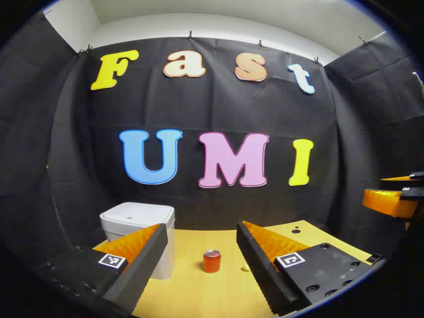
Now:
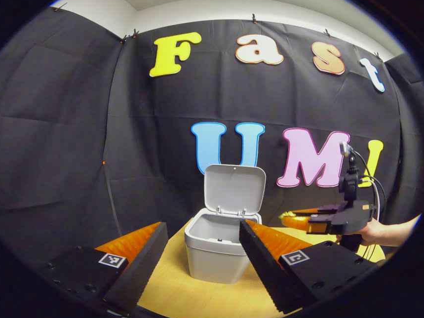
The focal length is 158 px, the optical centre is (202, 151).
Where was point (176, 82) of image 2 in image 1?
[111, 95]
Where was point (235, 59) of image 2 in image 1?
[162, 74]
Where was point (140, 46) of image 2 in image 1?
[90, 61]
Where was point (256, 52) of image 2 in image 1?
[182, 66]
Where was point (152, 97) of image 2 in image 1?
[91, 108]
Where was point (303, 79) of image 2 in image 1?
[221, 88]
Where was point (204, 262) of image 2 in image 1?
hidden
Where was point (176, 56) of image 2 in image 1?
[115, 71]
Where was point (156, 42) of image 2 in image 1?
[102, 58]
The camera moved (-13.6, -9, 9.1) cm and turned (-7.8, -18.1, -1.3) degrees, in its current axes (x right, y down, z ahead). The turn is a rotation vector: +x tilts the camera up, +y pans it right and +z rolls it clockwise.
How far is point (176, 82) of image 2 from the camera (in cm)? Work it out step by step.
Same point in image 1: (111, 95)
Lens distortion: too large to triangulate
Estimated depth ≈ 77.3 cm
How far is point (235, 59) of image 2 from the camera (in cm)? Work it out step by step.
Same point in image 1: (162, 74)
Lens distortion: too large to triangulate
Estimated depth ≈ 65.9 cm
